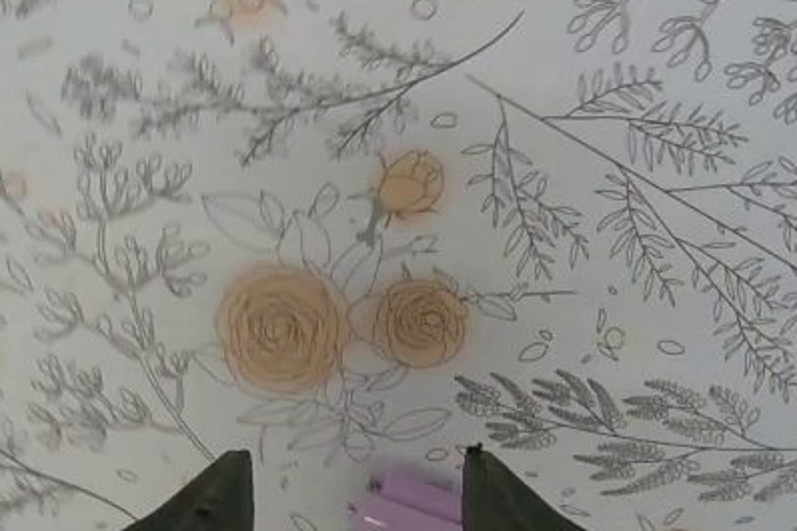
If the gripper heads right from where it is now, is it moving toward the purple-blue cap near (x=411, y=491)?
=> Yep
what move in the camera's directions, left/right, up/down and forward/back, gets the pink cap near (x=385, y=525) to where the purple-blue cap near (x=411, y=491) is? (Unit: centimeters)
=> Right 0.8 cm, up 1.1 cm, back 0.2 cm
